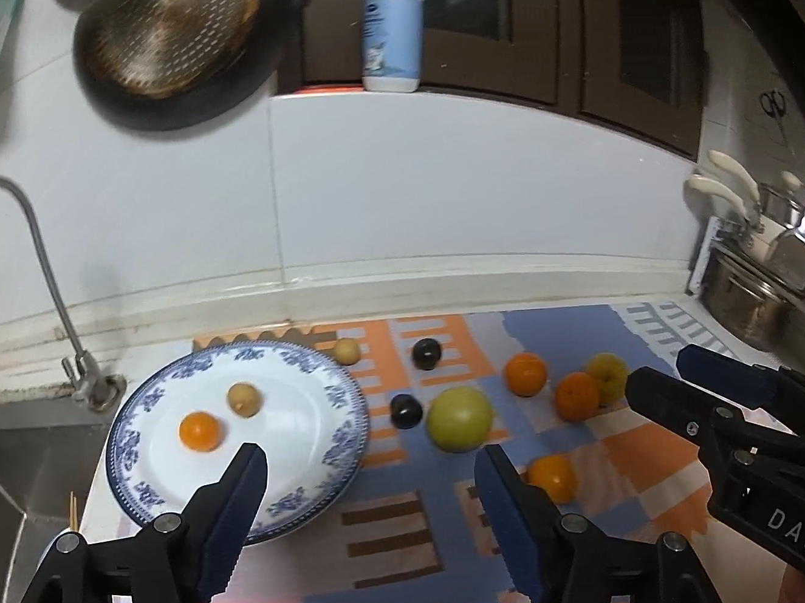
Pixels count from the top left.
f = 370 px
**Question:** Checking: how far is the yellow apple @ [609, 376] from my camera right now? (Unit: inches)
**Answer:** That's 11.0 in.

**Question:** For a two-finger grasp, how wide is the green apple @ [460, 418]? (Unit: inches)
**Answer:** Just about 1.9 in.

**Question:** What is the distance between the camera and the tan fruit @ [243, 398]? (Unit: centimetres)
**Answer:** Somewhere near 27.5 cm.

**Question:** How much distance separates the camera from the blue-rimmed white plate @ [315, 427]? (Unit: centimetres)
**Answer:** I'd say 28.2 cm.

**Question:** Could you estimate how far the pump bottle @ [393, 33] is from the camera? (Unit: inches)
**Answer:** Maybe 10.3 in.

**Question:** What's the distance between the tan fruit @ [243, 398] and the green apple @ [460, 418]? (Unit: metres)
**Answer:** Somewhere around 0.162 m.

